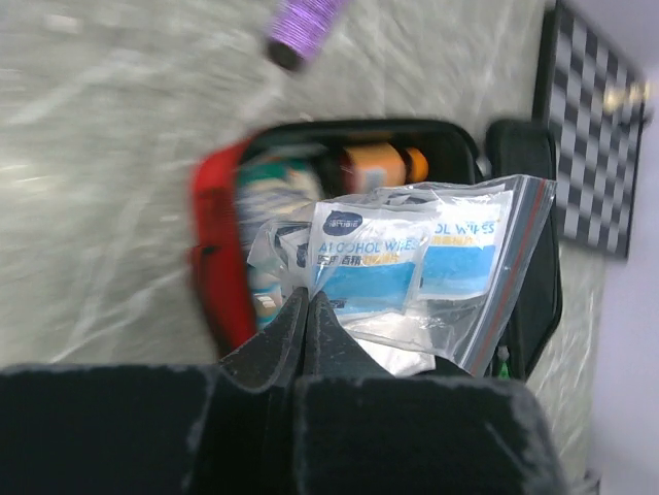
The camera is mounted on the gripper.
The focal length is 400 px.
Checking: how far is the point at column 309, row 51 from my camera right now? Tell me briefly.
Around 12.1 in.

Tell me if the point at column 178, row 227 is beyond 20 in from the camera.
no

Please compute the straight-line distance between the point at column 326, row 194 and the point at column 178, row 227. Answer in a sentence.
They're about 4.8 in apart.

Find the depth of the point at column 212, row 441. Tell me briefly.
1.4 in, roughly.

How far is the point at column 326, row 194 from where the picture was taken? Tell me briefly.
13.5 in from the camera.

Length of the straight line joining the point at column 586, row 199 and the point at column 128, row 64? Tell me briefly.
23.7 in

